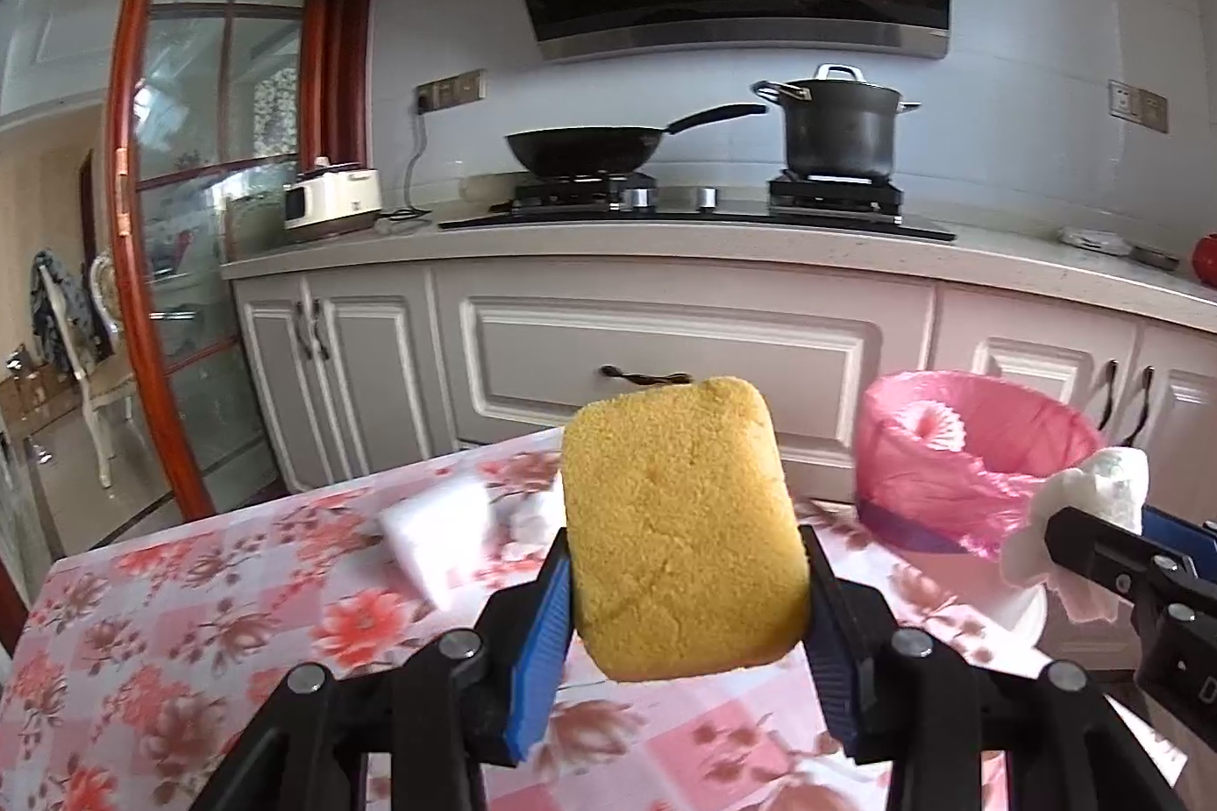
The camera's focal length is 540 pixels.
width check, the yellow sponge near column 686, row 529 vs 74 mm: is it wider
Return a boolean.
False
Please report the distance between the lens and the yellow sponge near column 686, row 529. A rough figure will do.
Approximately 106 mm
